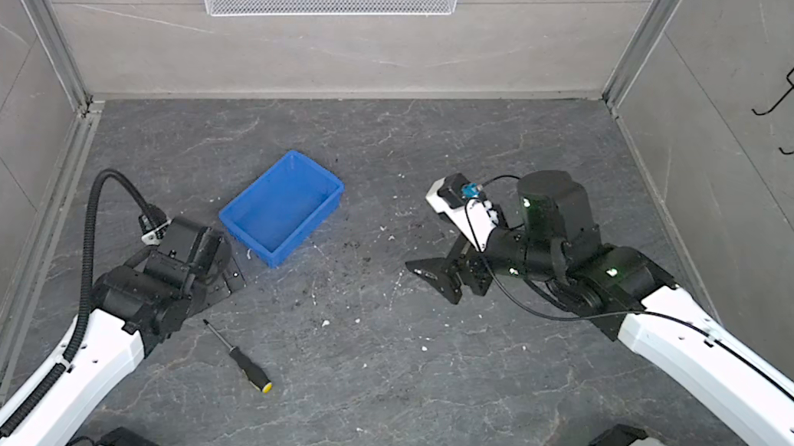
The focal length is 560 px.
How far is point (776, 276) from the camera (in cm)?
84.9
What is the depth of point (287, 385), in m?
0.847
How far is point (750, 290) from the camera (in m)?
0.899
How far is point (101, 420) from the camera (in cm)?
81.9
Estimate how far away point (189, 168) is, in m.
1.112
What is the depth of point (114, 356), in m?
0.505
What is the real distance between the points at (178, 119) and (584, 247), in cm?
85.6
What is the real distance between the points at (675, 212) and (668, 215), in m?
0.013
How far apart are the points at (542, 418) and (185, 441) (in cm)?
51.9
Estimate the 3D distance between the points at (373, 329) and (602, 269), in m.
0.437
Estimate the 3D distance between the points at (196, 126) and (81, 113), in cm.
29.3
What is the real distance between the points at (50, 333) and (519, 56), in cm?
103.5
